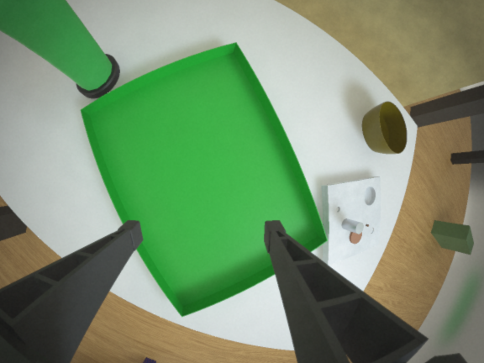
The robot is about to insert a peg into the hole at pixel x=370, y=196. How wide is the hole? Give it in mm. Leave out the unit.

41

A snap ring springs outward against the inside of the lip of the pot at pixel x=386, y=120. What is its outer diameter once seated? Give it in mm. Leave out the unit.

116

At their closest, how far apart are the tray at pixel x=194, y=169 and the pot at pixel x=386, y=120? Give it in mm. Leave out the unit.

201

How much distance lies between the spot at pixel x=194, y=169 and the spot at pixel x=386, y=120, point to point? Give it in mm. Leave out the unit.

473

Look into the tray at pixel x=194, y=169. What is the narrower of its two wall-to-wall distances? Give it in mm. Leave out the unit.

290

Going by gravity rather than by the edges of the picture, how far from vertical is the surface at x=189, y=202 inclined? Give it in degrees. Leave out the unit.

90

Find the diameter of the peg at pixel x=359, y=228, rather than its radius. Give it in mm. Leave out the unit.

22

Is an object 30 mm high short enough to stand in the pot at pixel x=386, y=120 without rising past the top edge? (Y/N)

Y

